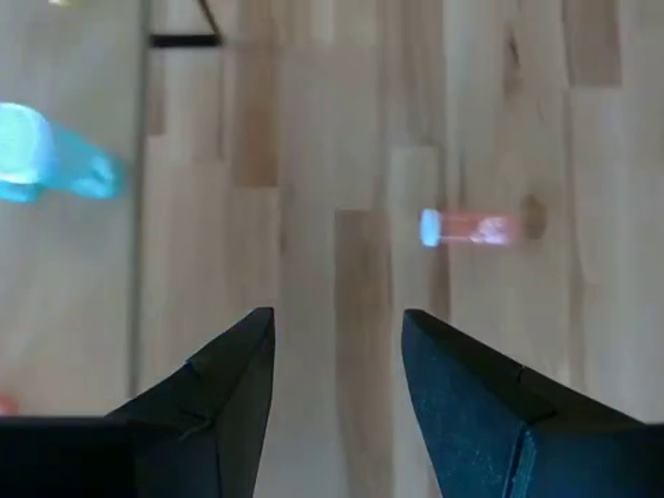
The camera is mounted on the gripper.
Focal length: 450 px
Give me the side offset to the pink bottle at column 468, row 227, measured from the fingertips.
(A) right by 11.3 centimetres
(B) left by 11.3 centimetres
(A) right by 11.3 centimetres
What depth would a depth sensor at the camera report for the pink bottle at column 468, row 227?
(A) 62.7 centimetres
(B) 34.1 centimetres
(B) 34.1 centimetres
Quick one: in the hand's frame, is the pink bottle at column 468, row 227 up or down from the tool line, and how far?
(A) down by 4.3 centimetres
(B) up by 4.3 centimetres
(A) down by 4.3 centimetres
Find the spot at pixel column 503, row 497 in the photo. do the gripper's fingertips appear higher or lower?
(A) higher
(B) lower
(A) higher
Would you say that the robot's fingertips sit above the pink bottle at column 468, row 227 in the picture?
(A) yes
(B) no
(B) no
